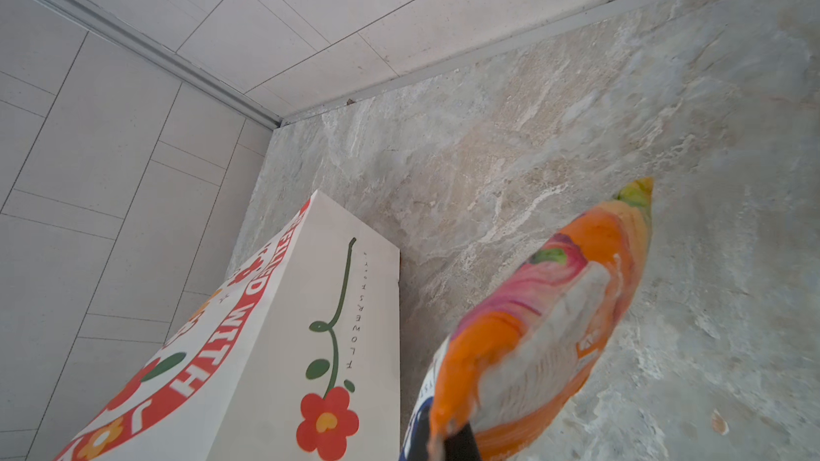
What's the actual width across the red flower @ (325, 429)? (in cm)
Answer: To grasp the red flower @ (325, 429), the gripper must open about 3.5 centimetres.
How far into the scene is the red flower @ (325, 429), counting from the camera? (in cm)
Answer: In camera coordinates, the red flower @ (325, 429) has a depth of 20.6 centimetres.
